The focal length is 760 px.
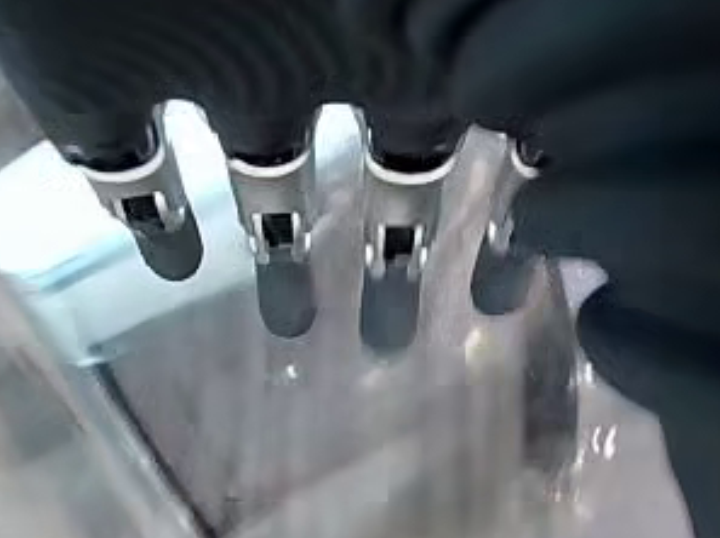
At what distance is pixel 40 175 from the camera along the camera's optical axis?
0.232 meters

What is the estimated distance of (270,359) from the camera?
0.834ft

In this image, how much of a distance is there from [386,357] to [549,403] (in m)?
0.052

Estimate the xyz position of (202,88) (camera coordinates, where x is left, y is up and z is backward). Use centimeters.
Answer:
(1.7, 1.9, -8.8)

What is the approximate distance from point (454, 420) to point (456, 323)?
0.036m

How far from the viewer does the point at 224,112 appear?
0.303ft

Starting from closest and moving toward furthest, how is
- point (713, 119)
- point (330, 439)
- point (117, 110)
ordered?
point (713, 119)
point (117, 110)
point (330, 439)

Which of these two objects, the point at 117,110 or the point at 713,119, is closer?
the point at 713,119

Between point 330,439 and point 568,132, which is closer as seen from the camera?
point 568,132

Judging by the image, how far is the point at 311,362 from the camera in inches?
9.73

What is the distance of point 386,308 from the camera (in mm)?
173

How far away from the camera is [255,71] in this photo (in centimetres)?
8.4

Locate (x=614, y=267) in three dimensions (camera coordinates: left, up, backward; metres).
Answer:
(-0.022, 0.000, -0.066)

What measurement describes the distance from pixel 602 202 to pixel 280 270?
11.4 centimetres

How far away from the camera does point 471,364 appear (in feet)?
0.750

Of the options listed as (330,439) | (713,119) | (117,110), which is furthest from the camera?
(330,439)

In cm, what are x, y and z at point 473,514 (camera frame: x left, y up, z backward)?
(-3.9, -8.3, -24.6)

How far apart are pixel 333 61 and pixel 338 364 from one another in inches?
6.67

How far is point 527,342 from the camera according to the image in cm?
21.9

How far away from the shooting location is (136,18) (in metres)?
0.079

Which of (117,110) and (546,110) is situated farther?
(117,110)

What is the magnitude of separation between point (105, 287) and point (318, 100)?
178mm
